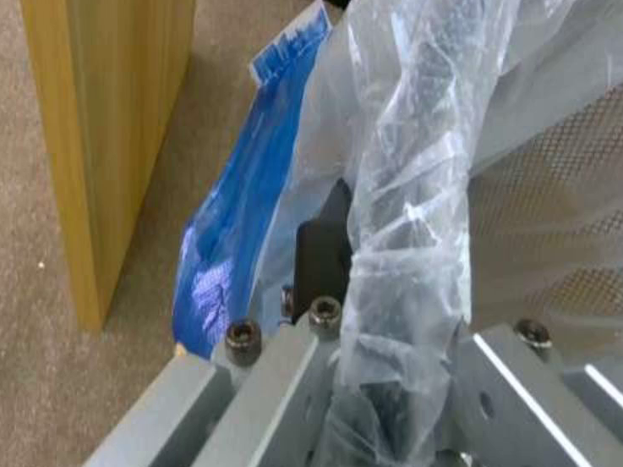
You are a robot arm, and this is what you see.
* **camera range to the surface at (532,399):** 0.07 m.
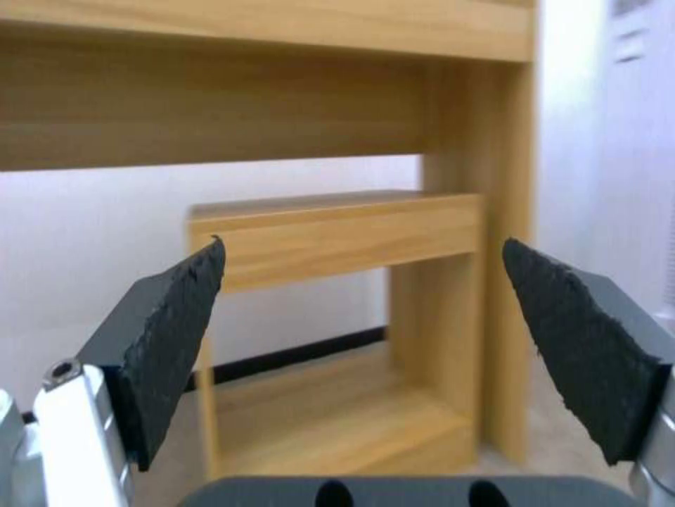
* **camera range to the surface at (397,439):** 0.73 m.
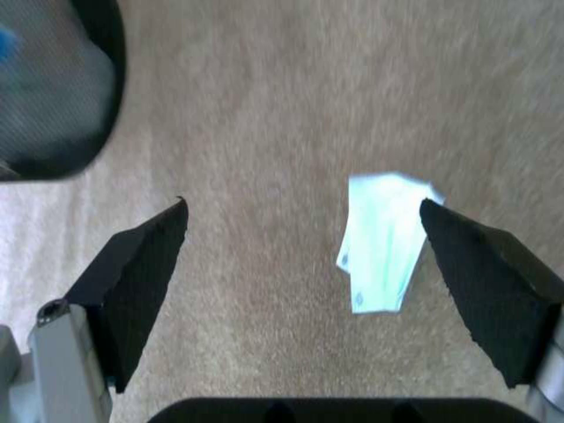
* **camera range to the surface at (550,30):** 0.23 m.
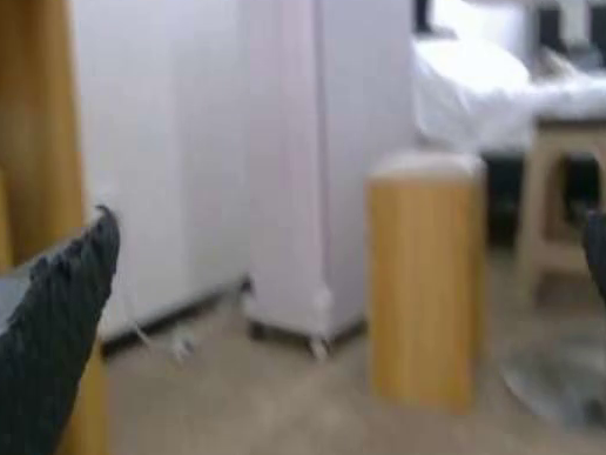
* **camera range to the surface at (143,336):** 1.77 m.
